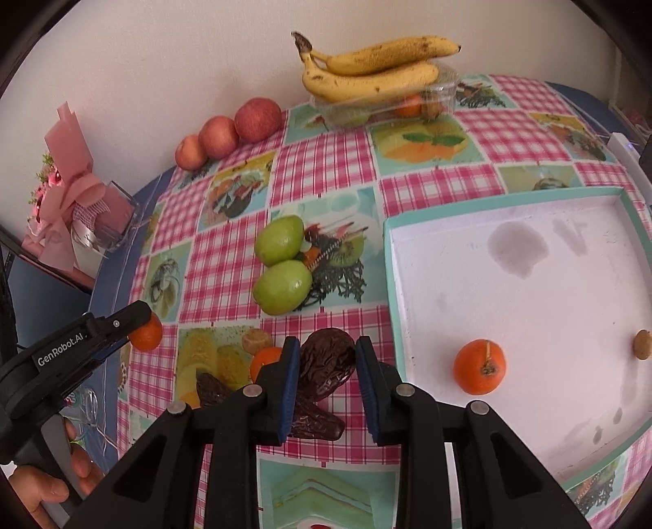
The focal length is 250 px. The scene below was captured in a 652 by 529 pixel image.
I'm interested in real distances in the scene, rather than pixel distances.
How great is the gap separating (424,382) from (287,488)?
0.467 ft

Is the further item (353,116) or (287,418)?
(353,116)

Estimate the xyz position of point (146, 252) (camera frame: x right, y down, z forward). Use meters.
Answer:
(-0.313, -0.047, 0.355)

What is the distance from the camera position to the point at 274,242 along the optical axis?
209 mm

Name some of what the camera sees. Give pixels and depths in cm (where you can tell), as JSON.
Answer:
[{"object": "small brown fruit", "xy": [642, 344]}, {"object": "dark wrinkled fruit", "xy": [328, 362], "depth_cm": 11.5}]

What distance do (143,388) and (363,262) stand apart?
12.67 inches

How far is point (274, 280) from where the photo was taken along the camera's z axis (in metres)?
0.190

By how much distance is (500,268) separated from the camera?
0.160 m

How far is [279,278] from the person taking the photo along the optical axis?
19.0 centimetres

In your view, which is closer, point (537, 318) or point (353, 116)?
point (537, 318)

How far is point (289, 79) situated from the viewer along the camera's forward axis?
1.057 ft

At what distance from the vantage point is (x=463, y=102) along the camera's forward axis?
245mm

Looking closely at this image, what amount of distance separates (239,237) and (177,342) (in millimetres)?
145

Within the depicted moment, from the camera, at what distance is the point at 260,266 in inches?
9.72

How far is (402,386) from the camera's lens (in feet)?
0.259

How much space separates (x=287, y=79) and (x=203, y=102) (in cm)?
16.9

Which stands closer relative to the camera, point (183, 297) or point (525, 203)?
point (525, 203)

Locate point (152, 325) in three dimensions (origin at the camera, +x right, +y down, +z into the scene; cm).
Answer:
(-13.5, 3.6, 16.0)
